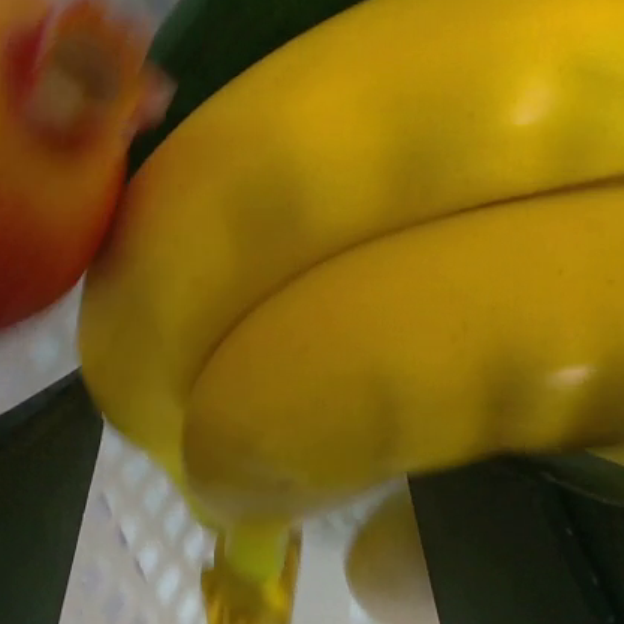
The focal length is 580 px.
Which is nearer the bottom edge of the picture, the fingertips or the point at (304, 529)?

The point at (304, 529) is closer to the bottom edge than the fingertips.

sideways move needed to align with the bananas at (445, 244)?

About 1.2 inches right, I think.

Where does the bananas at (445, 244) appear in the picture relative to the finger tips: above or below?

The bananas at (445, 244) appears above the finger tips in the picture.

